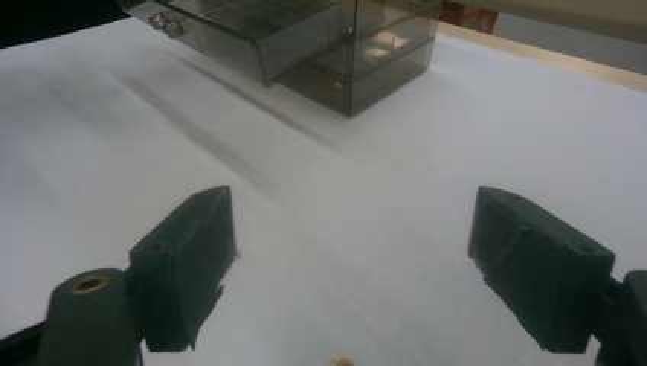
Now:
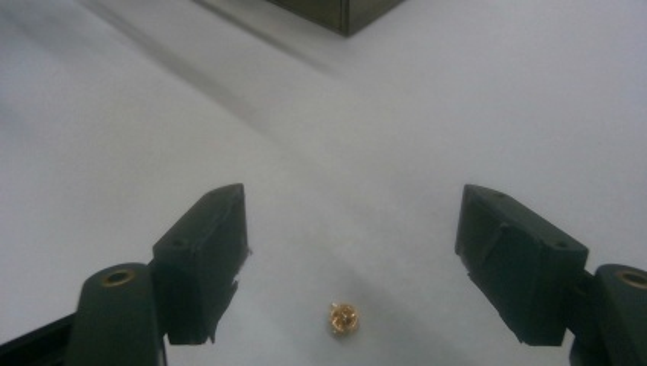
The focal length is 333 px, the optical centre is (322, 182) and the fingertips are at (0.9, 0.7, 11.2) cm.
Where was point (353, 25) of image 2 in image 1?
[355, 107]
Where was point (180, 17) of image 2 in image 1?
[206, 96]
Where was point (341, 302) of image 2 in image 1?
[340, 357]
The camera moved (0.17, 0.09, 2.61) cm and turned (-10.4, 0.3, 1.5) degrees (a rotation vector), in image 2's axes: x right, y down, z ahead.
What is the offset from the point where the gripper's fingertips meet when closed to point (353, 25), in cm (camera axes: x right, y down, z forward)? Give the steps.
In image 1: (355, 107)
Lens distortion: small, but the point shifts too little to triangulate reliably
Depth ≈ 25.5 cm
Right of the camera ≈ 2.3 cm
Down from the camera ≈ -12.2 cm
Offset = (right, down, depth) − fingertips = (2.3, -12.2, 25.5) − (0.9, 0.7, 11.2) = (1.4, -12.9, 14.3) cm
If I closed now, would that point be between the fingertips? no
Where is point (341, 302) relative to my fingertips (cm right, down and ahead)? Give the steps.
In image 1: (340, 357)
Lens distortion: small
With the camera's turn undone = (340, 357) rotated by (10.4, -0.3, -1.5) degrees = (340, 285)
Shift in y = 285 − 302 = -17 px
Pixels from centre = 285 − 182 = 103 px
Depth = (focal length × move down − pixels from centre × move ahead) / shift = (333 × 0.09 − 103 × 2.61) / (-17) = (29.97 − 268.83) / (-17) = -238.86 / (-17) = 14.1 cm
Right of the camera = (x − centre x) × depth / focal length = (341 − 322) × 14.1 / 333 = 0.8 cm
Down from the camera = (y − centre y) × depth / focal length = (302 − 182) × 14.1 / 333 = 5.1 cm
Offset = (right, down, depth) − fingertips = (0.8, 5.1, 14.1) − (0.9, 0.7, 11.2) = (-0.1, 4.4, 2.9) cm
If I closed now, would that point be between the fingertips? no
